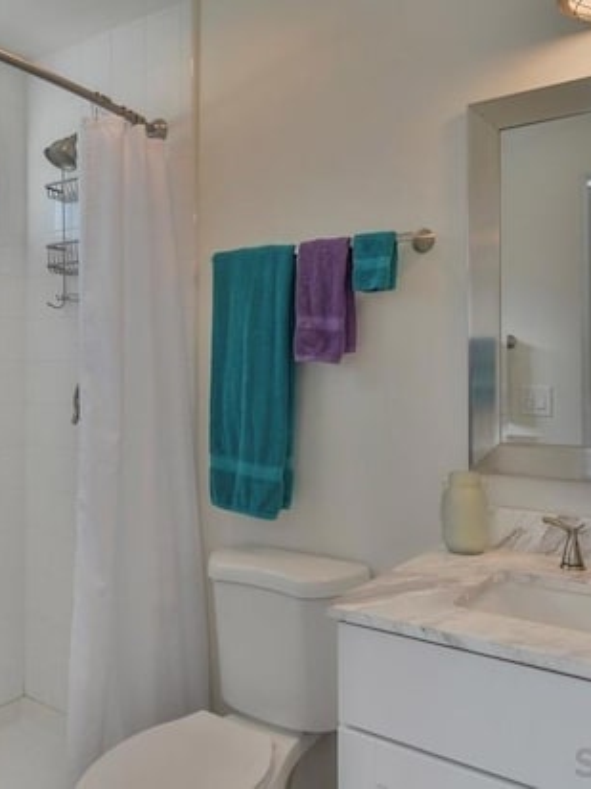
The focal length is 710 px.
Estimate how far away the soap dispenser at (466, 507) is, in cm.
155.0
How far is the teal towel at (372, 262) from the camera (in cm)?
170.2
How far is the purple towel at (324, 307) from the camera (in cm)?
177.4
